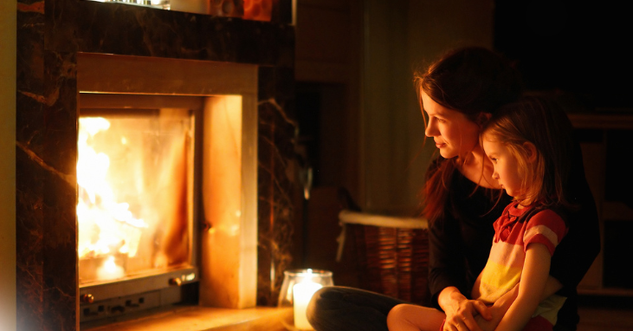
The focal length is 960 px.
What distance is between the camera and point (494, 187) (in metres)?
2.32

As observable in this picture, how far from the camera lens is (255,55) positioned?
9.34ft

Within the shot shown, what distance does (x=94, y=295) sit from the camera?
2.47 metres

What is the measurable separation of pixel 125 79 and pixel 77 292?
561 mm

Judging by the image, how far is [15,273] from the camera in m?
2.16

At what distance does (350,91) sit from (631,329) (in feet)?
5.32

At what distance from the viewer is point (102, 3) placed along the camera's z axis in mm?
2265

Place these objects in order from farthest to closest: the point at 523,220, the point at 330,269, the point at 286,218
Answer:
the point at 330,269 → the point at 286,218 → the point at 523,220

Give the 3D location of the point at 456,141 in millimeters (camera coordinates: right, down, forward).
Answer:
(321, -54, 2243)

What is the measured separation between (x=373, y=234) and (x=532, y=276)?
4.70 ft

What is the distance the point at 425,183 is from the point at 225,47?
2.32 feet

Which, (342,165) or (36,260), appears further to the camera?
(342,165)

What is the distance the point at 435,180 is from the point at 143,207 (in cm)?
83

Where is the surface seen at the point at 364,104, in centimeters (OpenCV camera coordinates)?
(21, -27, 429)

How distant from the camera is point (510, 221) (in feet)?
7.08

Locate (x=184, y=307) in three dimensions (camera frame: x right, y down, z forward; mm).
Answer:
(-397, 425, 2853)

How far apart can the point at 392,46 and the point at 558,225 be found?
2.48 m

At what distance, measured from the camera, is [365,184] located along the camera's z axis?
4304 mm

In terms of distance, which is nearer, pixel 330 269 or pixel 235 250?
pixel 235 250

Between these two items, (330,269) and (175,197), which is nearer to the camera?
(175,197)

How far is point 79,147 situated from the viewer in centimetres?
244

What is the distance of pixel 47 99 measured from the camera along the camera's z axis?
214cm

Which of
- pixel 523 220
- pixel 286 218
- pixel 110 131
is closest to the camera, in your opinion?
pixel 523 220
